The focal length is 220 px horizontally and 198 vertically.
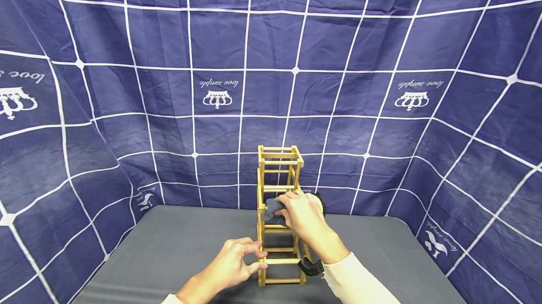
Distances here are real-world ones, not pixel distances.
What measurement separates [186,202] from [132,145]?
34.0 cm

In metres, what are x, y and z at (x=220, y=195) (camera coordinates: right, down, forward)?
(-0.203, 0.192, 0.864)

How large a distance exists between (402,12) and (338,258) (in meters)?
0.701

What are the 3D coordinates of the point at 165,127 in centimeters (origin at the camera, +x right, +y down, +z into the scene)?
(-34.1, -8.9, 68.2)

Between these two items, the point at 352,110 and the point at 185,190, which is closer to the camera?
the point at 352,110

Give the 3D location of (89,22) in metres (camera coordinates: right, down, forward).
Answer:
(-0.460, -0.366, 0.523)

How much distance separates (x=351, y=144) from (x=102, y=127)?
0.794 meters

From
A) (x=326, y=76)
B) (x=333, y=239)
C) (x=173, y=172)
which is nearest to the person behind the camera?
(x=333, y=239)

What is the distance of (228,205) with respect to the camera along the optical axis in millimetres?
896

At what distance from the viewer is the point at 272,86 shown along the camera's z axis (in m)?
0.650

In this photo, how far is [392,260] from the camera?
701 millimetres

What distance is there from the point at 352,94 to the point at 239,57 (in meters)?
0.376

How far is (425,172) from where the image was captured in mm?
722

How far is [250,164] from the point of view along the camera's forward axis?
2.655 feet

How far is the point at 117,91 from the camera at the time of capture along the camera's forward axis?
2.026ft

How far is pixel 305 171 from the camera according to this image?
81.2cm

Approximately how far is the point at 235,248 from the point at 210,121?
0.421 metres

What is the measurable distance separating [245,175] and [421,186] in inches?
24.05

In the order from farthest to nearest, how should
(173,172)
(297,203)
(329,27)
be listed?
(173,172), (329,27), (297,203)

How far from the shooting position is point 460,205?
0.594 metres

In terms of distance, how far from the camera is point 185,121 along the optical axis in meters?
0.675

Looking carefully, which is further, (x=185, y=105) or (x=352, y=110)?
(x=352, y=110)

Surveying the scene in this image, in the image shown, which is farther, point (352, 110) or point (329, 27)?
point (352, 110)
